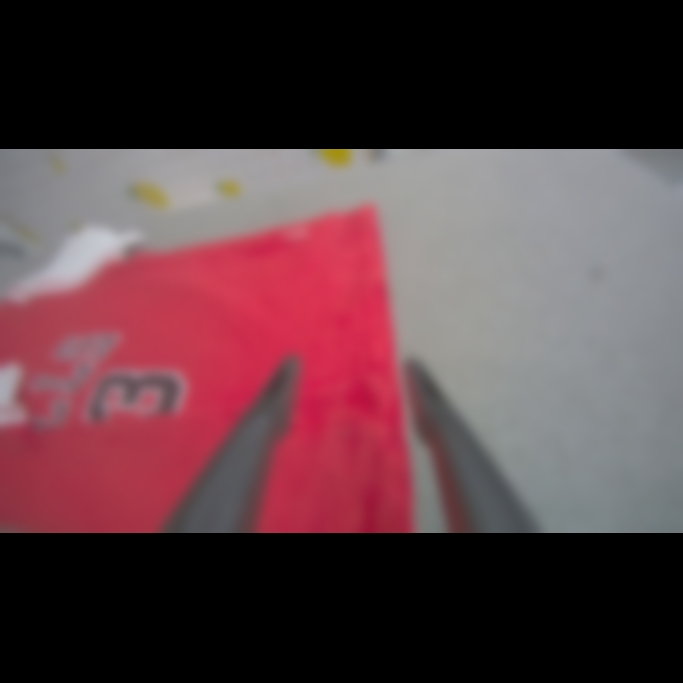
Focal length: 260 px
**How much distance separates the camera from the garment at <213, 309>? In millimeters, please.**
215 mm

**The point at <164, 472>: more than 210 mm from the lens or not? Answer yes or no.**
No

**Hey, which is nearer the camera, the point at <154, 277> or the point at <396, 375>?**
The point at <396, 375>

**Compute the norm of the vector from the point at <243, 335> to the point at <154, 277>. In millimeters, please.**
133 mm

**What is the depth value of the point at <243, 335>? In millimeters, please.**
195 mm

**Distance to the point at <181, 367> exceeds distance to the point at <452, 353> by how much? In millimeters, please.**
29 mm

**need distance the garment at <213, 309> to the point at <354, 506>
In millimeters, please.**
177 mm

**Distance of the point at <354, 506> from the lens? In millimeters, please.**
127 mm

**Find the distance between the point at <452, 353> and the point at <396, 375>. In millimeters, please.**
38 mm

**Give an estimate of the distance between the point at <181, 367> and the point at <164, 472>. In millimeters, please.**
70 mm

